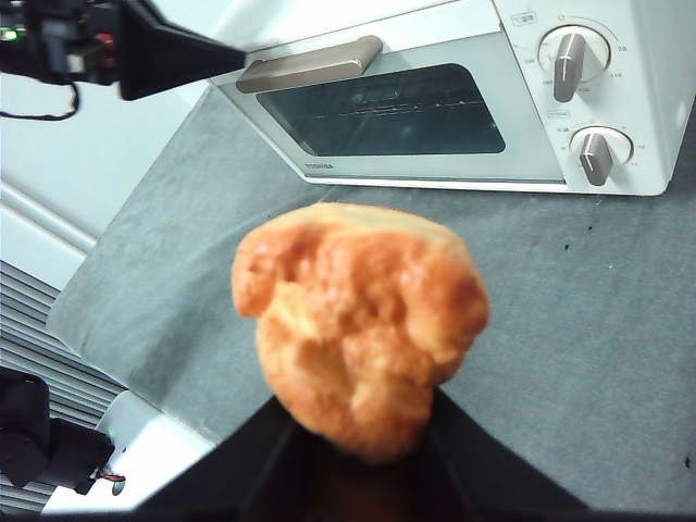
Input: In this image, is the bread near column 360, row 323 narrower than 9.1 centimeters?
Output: Yes.
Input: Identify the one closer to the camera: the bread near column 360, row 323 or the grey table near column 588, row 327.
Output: The bread.
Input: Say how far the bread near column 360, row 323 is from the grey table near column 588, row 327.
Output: Around 30.4 centimeters.
